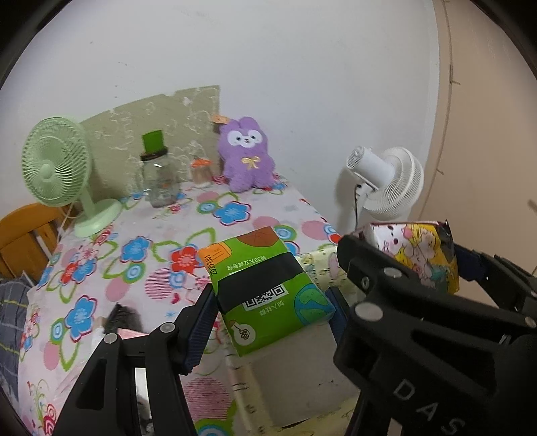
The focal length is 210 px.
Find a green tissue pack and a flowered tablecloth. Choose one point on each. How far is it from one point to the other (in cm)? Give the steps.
Green tissue pack: pixel (265, 295), depth ≈ 9.9 cm
Flowered tablecloth: pixel (141, 255), depth ≈ 33.4 cm
Gap in the image plane ≈ 24.1 cm
Depth gap = 33.4 - 9.9 = 23.5 cm
Distance = √(gap in the image plane² + depth gap²) = √(24.1² + 23.5²) = 33.7 cm
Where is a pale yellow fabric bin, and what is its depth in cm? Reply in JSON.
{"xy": [322, 268], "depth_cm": 21.0}
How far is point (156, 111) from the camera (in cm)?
43.6
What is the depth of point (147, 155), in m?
0.39
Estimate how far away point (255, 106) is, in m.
0.53
